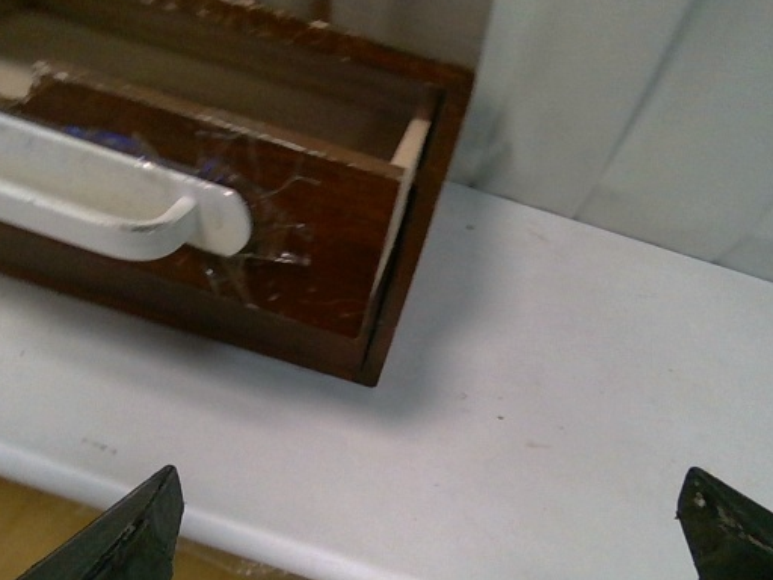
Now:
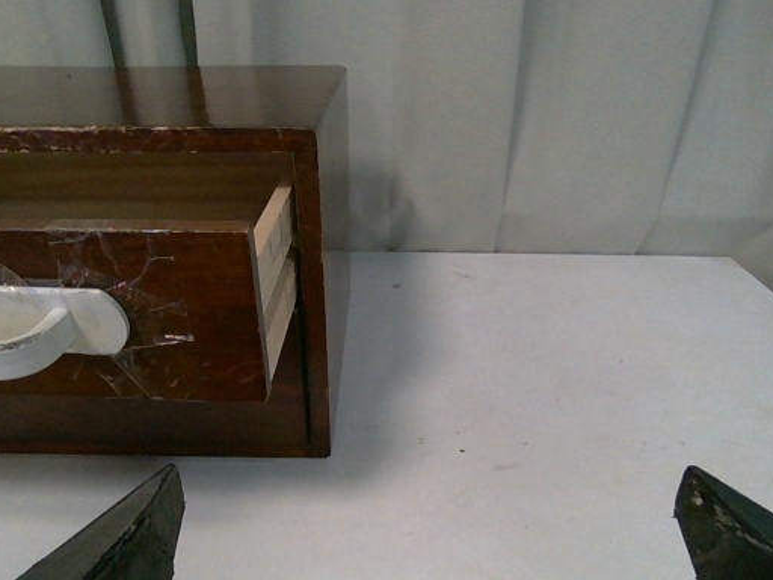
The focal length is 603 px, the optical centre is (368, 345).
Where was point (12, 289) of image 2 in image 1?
[147, 166]
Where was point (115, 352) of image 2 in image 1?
[228, 254]
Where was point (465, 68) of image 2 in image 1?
[616, 22]
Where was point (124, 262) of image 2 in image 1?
[267, 172]
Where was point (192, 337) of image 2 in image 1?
[308, 262]
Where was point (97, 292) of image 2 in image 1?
[230, 193]
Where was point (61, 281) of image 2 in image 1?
[197, 171]
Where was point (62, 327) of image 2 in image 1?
[188, 219]
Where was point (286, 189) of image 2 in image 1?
[424, 123]
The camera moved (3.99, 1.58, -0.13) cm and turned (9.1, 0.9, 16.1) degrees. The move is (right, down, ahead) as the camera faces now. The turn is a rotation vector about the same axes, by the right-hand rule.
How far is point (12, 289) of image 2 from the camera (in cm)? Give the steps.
Match in image 1: (147, 166)
Lens distortion: small
Without the rotation = (147, 166) rotated by (-9.1, -0.9, -16.1) degrees = (115, 332)
Shift in x = 115 - 12 = 103 px
Pixels from centre = 115 - 368 = -253 px
Depth = (focal length * move right - pixels from centre * move ahead) / shift = (603 * 3.99 - (-253) * (-0.13)) / 103 = (2405.97 - 32.89) / 103 = 2373.08 / 103 = 23.0 cm
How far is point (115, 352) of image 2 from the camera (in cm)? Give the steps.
Match in image 1: (228, 254)
Lens distortion: small
Without the rotation = (228, 254) rotated by (-9.1, -0.9, -16.1) degrees = (213, 393)
Shift in x = 213 - 115 = 98 px
Pixels from centre = 213 - 368 = -155 px
Depth = (focal length * move right - pixels from centre * move ahead) / shift = (603 * 3.99 - (-155) * (-0.13)) / 98 = (2405.97 - 20.15) / 98 = 2385.82 / 98 = 24.3 cm
